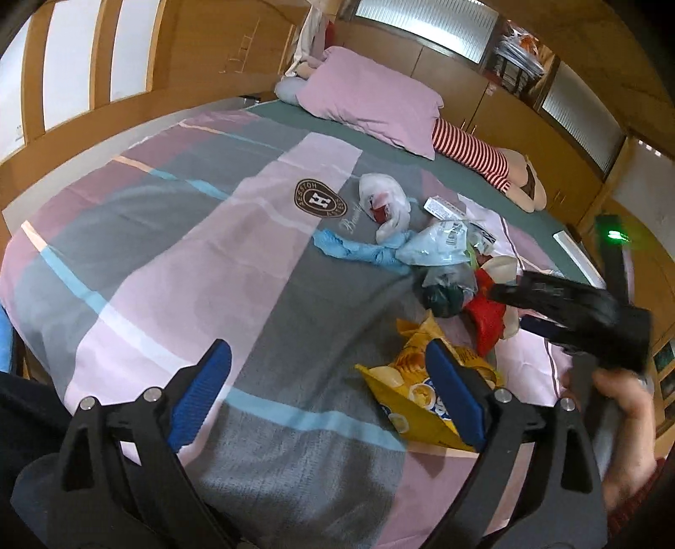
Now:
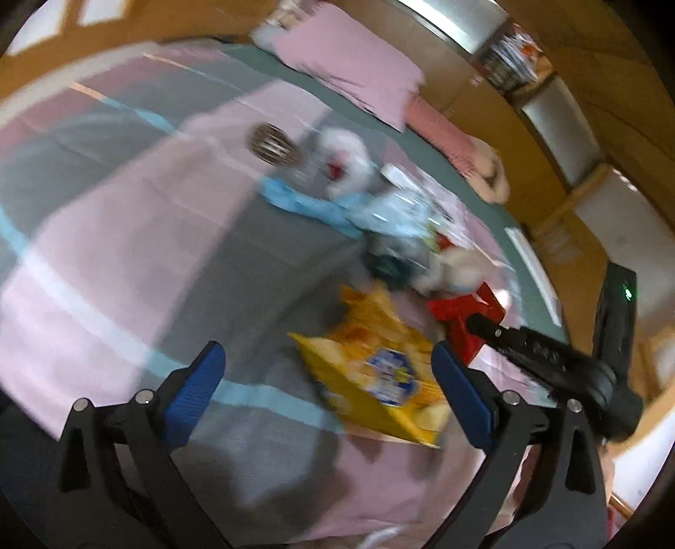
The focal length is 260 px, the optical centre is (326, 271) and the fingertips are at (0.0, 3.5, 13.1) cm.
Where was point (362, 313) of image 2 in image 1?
[416, 341]
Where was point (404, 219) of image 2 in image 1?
[444, 248]
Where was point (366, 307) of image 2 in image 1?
[420, 335]
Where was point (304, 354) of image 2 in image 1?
[368, 382]
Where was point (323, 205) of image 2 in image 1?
[372, 249]
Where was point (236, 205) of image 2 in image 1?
[294, 258]
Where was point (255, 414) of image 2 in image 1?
[324, 437]
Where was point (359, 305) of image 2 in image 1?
[414, 334]
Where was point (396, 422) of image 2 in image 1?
[450, 432]
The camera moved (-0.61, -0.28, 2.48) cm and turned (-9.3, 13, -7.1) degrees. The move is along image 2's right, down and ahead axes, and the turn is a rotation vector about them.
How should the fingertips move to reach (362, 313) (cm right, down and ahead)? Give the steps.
In image 1: (416, 341)
Lens distortion: too large to triangulate
Estimated depth ≈ 17.7 cm
Right of the camera = (x - centre x) × depth / focal length = (362 - 326) × 17.7 / 260 = 2.5 cm
Down from the camera = (y - centre y) × depth / focal length = (313 - 271) × 17.7 / 260 = 2.9 cm
Offset = (right, down, depth) - fingertips = (2.5, 2.9, 17.7) - (0.0, 3.5, 13.1) = (2.5, -0.6, 4.6) cm
Would the fingertips close on that exact spot? no
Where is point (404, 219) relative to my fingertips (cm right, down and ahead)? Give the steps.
In image 1: (444, 248)
Lens distortion: too large to triangulate
Estimated depth ≈ 24.4 cm
Right of the camera ≈ 7.6 cm
Down from the camera ≈ -5.1 cm
Offset = (right, down, depth) - fingertips = (7.6, -5.1, 24.4) - (0.0, 3.5, 13.1) = (7.6, -8.6, 11.3) cm
Would the fingertips close on that exact spot? no
